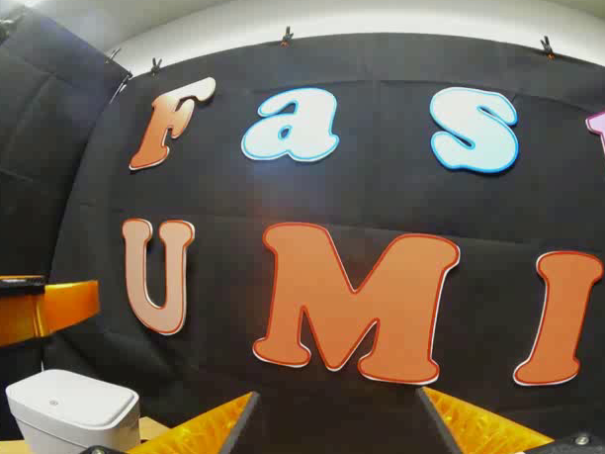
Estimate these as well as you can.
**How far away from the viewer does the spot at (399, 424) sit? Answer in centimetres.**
45.3 cm

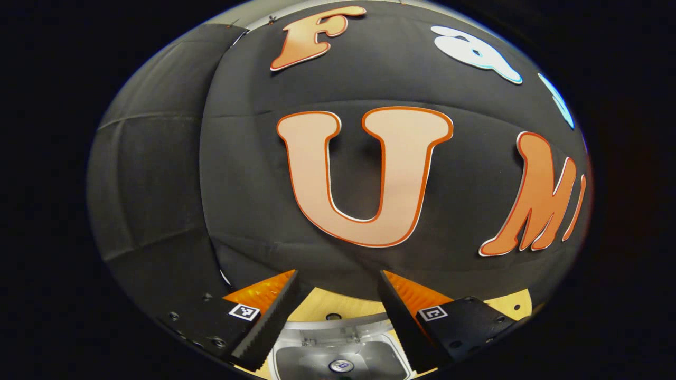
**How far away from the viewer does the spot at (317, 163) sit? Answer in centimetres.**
34.1 cm

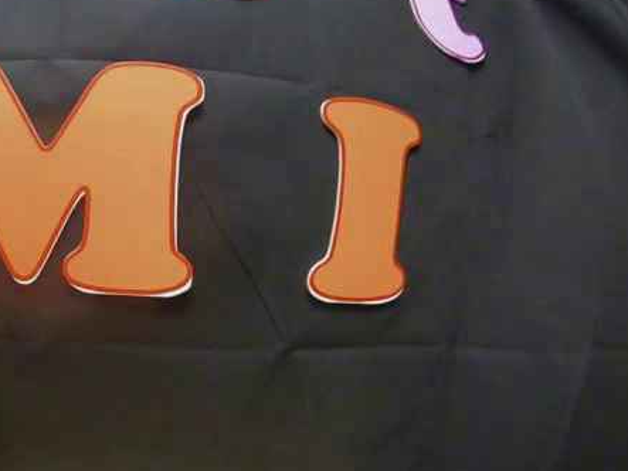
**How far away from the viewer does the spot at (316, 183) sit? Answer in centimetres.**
54.4 cm

